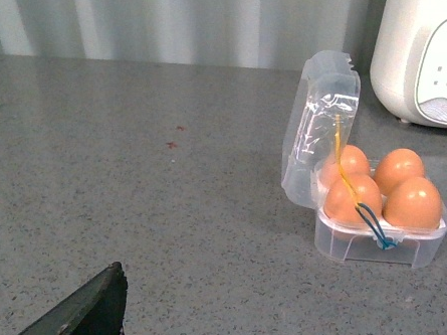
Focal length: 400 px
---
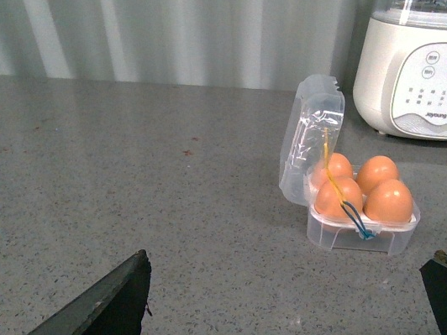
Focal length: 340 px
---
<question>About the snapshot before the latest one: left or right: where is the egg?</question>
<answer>right</answer>
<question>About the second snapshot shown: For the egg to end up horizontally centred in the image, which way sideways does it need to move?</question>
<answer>left</answer>
